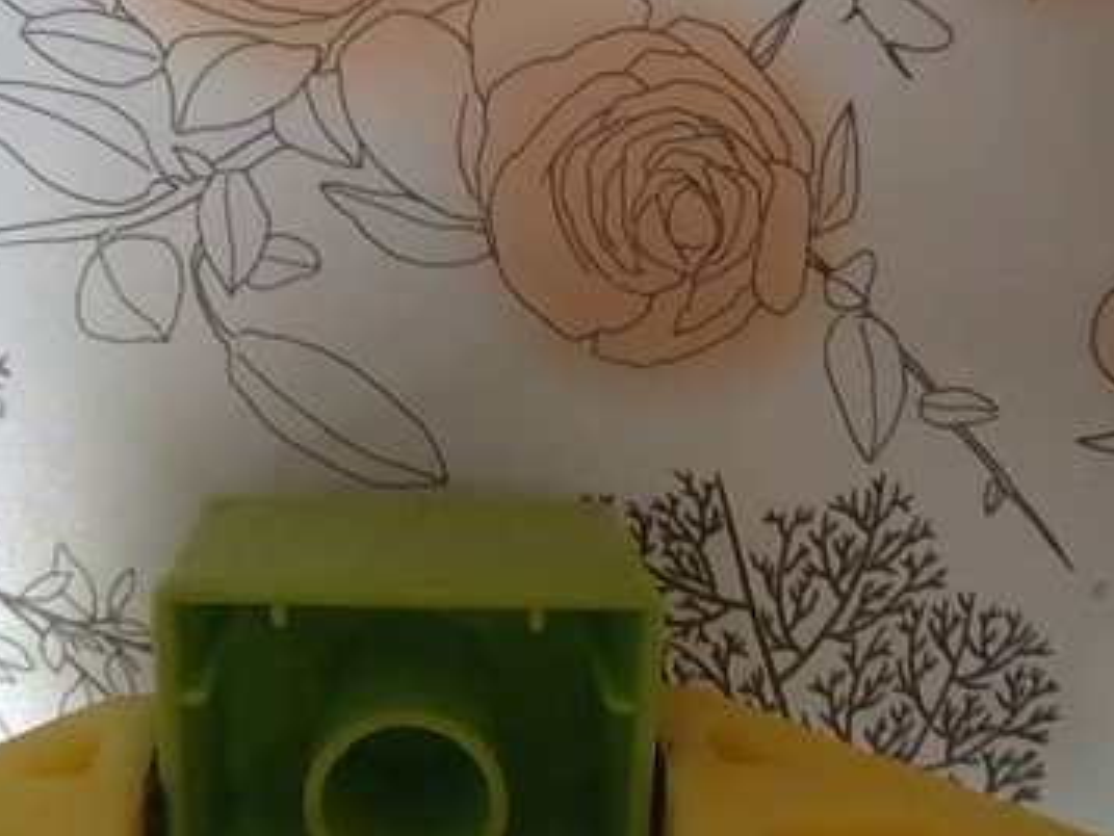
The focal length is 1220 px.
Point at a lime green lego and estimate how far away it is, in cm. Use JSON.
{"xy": [413, 681], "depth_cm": 8.3}
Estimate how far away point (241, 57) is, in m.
0.095
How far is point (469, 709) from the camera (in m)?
0.082
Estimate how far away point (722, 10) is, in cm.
9.3
